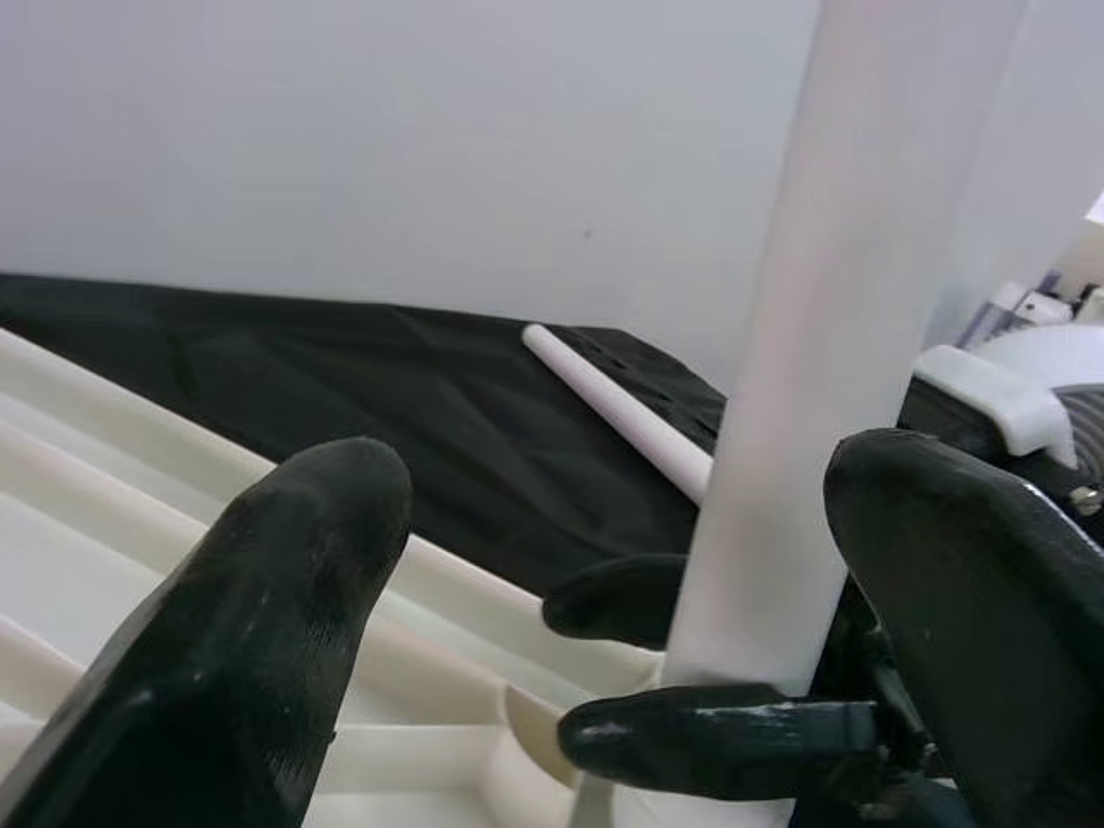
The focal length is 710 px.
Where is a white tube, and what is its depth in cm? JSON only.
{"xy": [903, 85], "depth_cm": 11.4}
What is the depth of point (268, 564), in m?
0.06
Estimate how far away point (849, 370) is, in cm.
12.8
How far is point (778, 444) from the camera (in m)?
0.13
